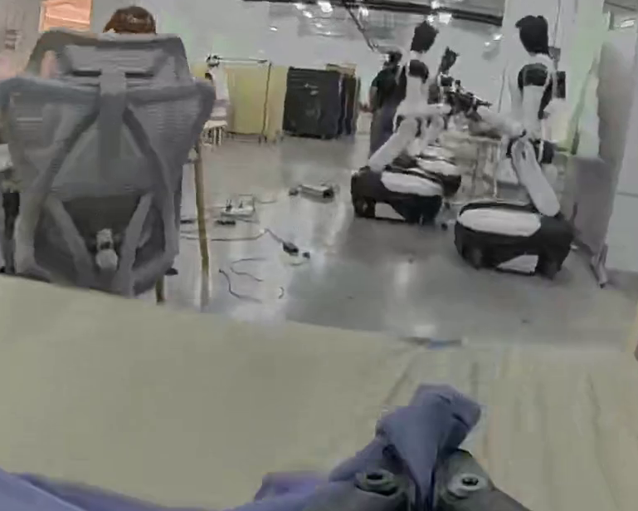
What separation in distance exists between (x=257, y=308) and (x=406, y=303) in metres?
0.674

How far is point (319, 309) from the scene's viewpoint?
2.070 m

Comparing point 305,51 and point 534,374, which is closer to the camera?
point 534,374

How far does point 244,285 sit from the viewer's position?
7.428 ft

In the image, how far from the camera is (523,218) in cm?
251.6

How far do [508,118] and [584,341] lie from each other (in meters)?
1.252

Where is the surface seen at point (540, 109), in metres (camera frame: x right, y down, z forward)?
(1.187, -0.814, 2.302)

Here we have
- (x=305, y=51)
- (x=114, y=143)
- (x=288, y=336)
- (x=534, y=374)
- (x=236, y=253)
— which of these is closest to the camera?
(x=534, y=374)

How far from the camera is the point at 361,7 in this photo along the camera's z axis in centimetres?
683.0

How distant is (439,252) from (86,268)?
2.209 metres

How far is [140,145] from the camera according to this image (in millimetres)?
1015

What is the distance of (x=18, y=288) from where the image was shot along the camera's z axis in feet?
3.169

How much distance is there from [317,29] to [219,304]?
20.954 feet

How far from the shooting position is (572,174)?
9.848 feet

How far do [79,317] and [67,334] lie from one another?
0.217ft

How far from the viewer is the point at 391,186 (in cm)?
339.0

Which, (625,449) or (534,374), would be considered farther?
(534,374)

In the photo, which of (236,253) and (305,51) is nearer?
(236,253)

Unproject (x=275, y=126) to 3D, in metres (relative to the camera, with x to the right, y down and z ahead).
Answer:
(-0.689, -1.897, 6.935)

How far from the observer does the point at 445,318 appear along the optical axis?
2.013 meters

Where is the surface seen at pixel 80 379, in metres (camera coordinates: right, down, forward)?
(-0.387, 0.191, 0.692)

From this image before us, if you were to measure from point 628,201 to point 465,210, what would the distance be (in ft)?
3.283

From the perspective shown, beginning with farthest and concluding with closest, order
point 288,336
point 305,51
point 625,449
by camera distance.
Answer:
point 305,51
point 288,336
point 625,449
